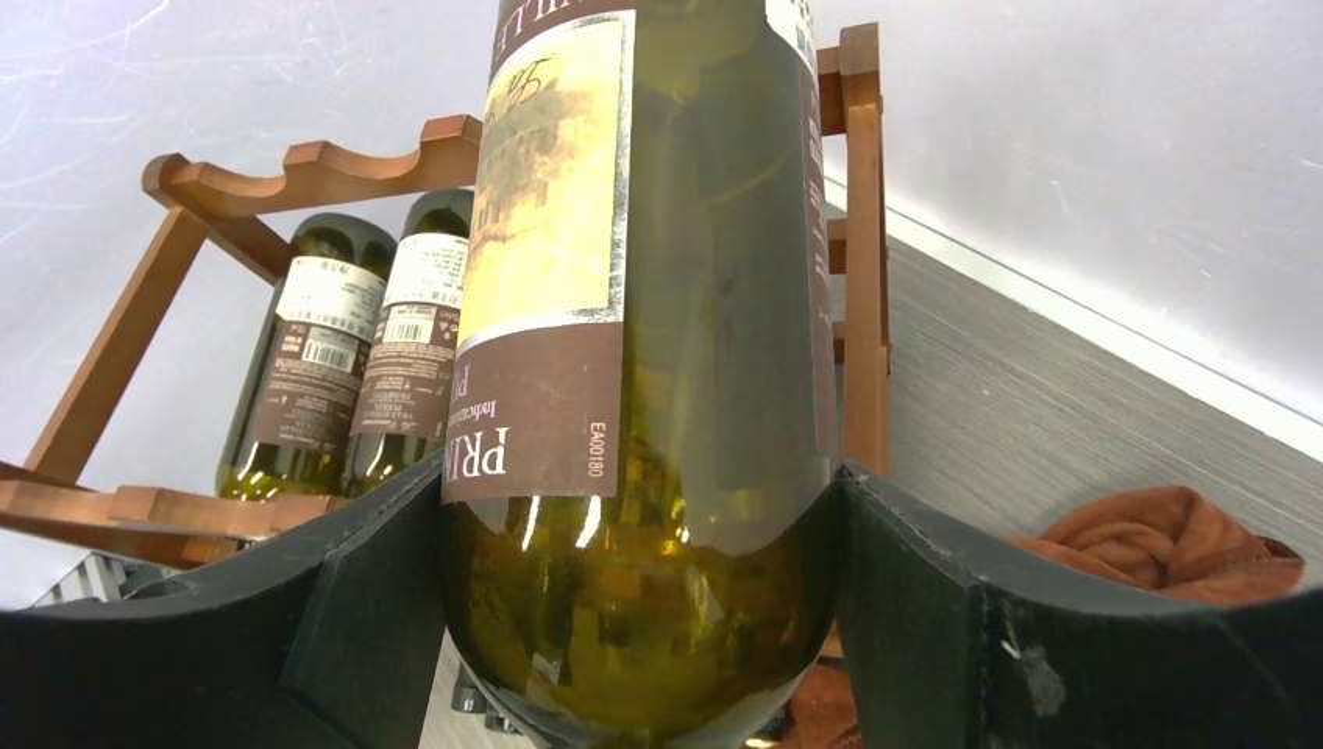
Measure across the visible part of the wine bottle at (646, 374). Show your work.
Physical span ~ 6.5 cm
Endpoints: (456, 374), (832, 374)
Span in the image = 832 - 456 = 376 px
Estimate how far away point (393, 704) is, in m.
0.103
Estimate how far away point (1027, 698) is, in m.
0.064
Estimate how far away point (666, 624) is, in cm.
9.5
